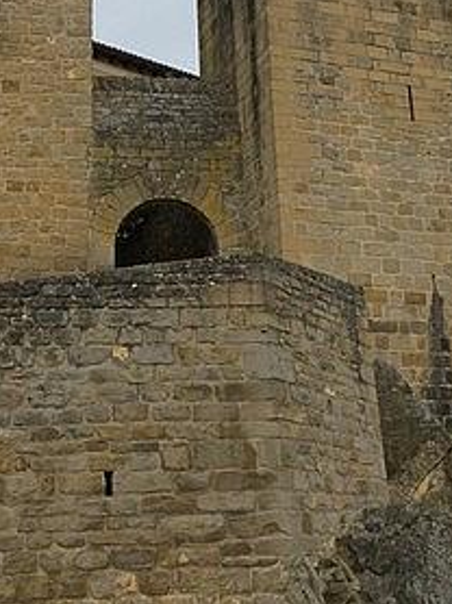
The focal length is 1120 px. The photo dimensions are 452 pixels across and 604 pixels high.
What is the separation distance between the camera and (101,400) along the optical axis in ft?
28.9

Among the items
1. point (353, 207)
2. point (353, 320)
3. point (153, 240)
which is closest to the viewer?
point (353, 320)

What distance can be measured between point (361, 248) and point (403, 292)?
2.49 ft

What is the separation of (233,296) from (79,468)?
1.88 metres

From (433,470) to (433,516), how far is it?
1.53m

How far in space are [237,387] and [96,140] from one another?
715 centimetres

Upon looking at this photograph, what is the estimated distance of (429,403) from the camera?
13.5 meters

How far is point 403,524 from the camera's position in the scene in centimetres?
981

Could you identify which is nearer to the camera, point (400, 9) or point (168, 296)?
point (168, 296)

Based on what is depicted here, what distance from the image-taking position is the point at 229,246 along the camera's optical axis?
1483 centimetres

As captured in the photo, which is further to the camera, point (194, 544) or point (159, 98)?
point (159, 98)

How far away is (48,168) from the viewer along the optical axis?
14635mm

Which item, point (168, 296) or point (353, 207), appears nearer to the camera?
point (168, 296)

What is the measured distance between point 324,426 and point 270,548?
1.40 meters

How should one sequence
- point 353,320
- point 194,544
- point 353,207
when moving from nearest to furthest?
1. point 194,544
2. point 353,320
3. point 353,207

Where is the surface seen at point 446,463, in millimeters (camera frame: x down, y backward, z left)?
(1706, -11857, -2330)

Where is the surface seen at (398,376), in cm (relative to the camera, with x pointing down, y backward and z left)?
(86, -1284, -198)

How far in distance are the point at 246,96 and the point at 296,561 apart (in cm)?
791

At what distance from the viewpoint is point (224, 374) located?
29.7ft

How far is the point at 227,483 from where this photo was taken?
28.8 feet

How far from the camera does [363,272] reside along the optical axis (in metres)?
13.8

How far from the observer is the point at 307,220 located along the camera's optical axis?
13745 millimetres

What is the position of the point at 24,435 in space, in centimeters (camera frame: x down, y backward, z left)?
(102, -868, 154)
